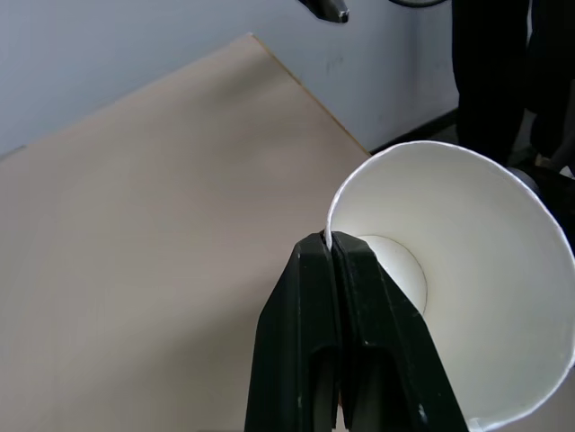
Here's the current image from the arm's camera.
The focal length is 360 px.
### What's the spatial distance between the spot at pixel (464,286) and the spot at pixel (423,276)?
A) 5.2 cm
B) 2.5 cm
B

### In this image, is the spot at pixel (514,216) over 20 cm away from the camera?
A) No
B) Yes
A

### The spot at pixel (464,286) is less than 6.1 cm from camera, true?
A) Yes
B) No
B

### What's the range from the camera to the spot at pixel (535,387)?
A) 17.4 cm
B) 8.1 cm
B

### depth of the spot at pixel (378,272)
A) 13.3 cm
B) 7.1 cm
B

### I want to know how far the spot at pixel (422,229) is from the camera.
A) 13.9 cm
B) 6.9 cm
A

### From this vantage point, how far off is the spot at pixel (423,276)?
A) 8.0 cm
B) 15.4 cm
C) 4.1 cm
B

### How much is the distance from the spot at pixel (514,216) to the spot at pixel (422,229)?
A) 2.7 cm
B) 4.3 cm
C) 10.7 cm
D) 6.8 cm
B

